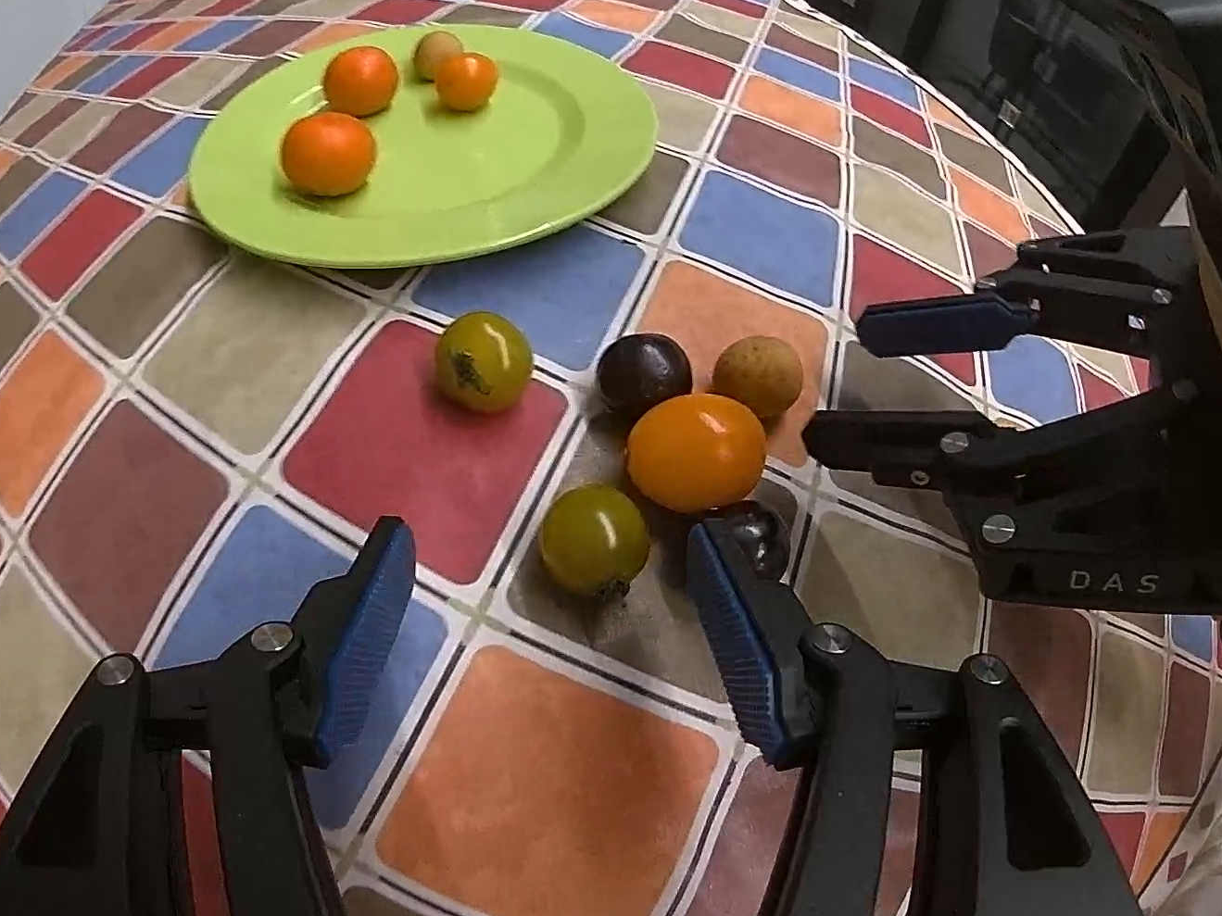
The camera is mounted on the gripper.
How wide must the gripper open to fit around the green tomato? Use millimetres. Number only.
26
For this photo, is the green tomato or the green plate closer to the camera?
green tomato
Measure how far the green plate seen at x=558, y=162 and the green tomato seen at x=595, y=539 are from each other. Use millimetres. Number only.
172
